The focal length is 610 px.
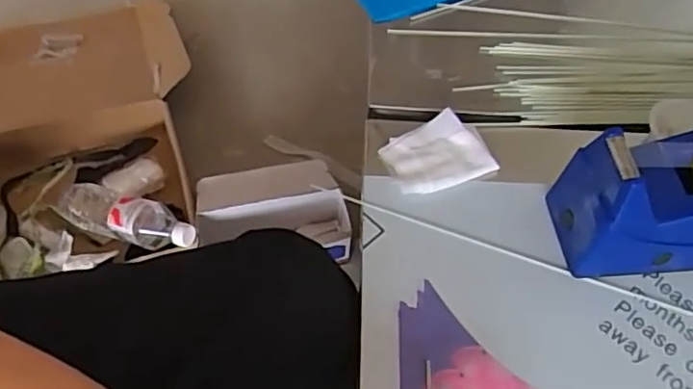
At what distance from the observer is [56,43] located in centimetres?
111.6

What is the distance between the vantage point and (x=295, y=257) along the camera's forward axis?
0.42 m

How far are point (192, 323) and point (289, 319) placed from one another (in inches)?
2.55

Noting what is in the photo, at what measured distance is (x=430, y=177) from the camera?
18.37 inches

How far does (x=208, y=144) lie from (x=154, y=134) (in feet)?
0.29

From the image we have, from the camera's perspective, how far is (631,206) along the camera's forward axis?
36.7 centimetres

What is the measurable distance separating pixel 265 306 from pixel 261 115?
727 mm

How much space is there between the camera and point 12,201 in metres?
0.95

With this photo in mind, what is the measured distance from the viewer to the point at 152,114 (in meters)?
1.00

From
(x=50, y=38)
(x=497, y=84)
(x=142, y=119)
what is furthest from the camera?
(x=50, y=38)

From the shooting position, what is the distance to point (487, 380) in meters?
0.39

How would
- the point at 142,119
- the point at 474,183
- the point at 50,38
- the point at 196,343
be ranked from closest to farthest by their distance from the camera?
the point at 196,343
the point at 474,183
the point at 142,119
the point at 50,38

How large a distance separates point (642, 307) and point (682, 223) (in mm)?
69

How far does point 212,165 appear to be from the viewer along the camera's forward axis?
3.274 feet

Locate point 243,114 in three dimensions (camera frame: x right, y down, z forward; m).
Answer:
(-0.184, -0.144, 1.098)

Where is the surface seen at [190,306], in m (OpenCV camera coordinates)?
(-0.103, 0.074, 0.404)

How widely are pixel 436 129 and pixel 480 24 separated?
0.454 feet

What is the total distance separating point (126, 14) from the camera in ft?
3.97

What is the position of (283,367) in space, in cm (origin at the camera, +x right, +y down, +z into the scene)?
(-4.3, 11.9, 42.1)

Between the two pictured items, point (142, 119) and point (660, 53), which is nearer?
point (660, 53)

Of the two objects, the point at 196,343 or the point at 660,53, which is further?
the point at 660,53

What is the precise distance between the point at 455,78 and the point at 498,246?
0.16 meters

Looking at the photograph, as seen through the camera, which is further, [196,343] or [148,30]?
[148,30]
